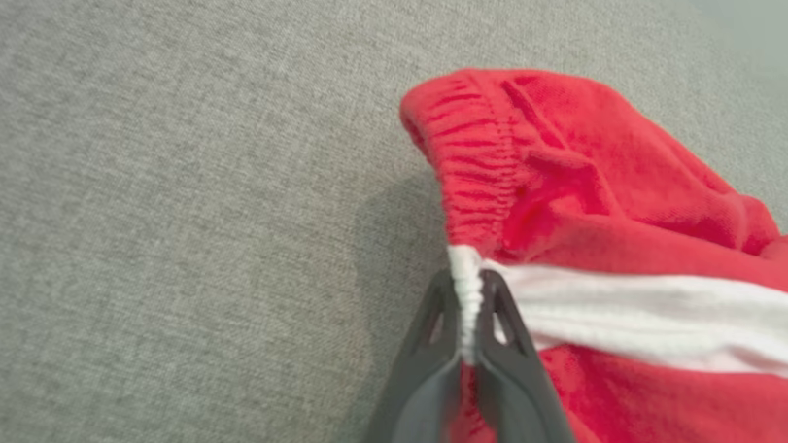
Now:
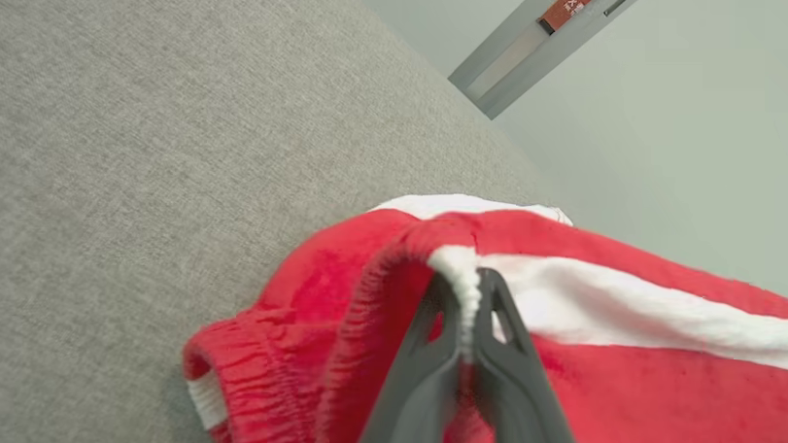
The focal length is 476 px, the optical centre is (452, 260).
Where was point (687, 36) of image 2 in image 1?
out of view
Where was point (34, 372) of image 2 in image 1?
[359, 274]
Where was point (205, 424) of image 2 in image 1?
hidden
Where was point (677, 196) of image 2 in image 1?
out of view
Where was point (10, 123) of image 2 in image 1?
[257, 38]
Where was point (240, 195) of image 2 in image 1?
hidden
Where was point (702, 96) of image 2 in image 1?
out of view
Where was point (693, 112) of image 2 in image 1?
out of view
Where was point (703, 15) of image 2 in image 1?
out of view
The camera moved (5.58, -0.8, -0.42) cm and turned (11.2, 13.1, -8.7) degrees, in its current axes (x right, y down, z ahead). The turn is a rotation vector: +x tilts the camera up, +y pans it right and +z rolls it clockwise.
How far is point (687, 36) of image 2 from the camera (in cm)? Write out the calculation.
Same point in image 1: out of view, so can't triangulate
Estimated depth ~ 63.8 cm
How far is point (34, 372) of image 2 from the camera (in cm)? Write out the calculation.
Same point in image 1: (359, 274)
Lens distortion: too large to triangulate
Estimated depth ~ 12.3 cm
